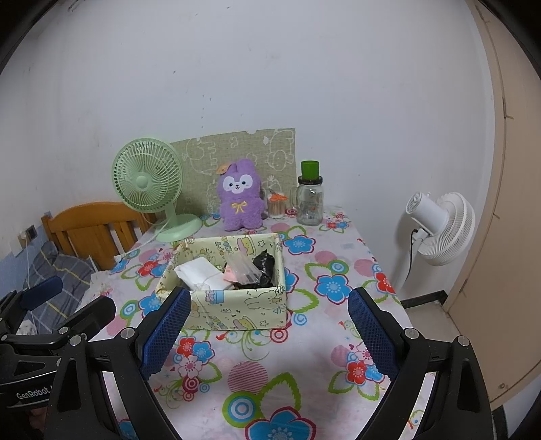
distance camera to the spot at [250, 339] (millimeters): 299
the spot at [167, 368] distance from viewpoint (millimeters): 246
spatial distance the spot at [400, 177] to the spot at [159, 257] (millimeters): 863
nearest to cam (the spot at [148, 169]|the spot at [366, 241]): spot at [148, 169]
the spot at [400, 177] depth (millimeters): 661
